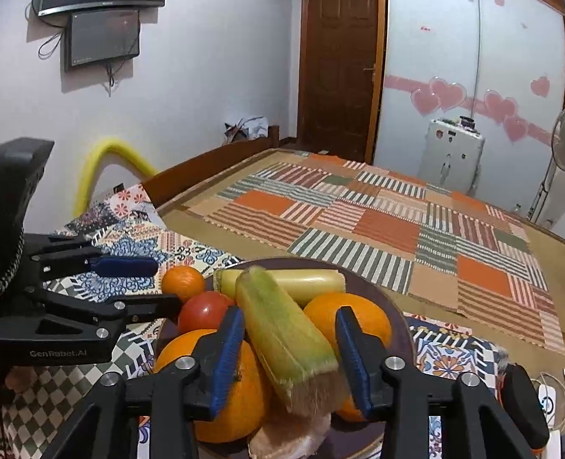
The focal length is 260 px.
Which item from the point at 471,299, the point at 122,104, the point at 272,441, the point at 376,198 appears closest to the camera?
the point at 272,441

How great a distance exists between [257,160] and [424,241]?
2.685ft

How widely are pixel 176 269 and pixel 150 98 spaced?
1450 millimetres

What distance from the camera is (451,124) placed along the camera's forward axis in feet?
4.199

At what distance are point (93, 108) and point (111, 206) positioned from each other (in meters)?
0.762

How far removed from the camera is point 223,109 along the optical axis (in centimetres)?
180.0

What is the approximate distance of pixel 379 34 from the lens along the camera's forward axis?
140.3 centimetres

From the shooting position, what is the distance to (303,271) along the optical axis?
213 mm

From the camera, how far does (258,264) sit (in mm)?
253

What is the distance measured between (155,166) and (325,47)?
6.642 feet

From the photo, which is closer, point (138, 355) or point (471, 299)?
point (138, 355)

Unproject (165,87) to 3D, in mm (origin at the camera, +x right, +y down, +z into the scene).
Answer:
(-691, -857, 1277)

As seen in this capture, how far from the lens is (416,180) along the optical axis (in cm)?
107.9

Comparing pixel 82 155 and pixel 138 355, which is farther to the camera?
pixel 82 155

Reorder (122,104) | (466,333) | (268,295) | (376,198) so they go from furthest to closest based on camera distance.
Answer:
(122,104), (376,198), (466,333), (268,295)

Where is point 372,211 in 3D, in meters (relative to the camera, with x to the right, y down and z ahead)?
(0.285, -0.058, 0.794)

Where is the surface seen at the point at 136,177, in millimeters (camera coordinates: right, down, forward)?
(-832, -312, 1309)

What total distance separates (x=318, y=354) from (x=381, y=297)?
0.135m

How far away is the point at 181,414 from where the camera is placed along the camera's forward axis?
0.051 meters

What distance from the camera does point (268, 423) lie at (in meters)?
0.117

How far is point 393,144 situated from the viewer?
181.9 centimetres

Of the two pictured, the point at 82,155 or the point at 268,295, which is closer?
the point at 268,295

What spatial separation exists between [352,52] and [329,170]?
1835 mm
